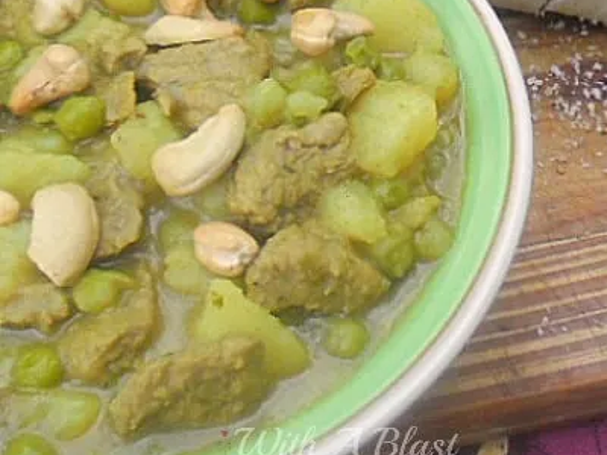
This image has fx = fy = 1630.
Operator: How long does the beef chunk at (193, 389) measure from end to end? Use cm.
Robot: around 3.0 cm
Operator: The cashew nut at (62, 232) — real length? Use cm.
Robot: around 2.0 cm
Operator: For my lab report, what is the width of the cashew nut at (62, 232)? Use cm.
Robot: around 1.3 cm
